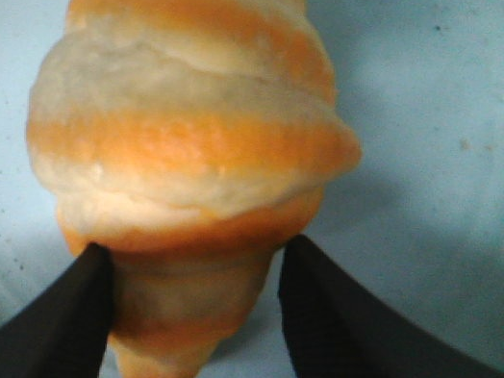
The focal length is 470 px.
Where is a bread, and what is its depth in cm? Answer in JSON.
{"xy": [189, 139], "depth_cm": 9.0}
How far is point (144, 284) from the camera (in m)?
0.106
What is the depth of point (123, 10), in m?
0.102
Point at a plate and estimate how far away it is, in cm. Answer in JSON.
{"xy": [406, 0], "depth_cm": 14.4}
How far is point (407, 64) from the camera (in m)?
0.143
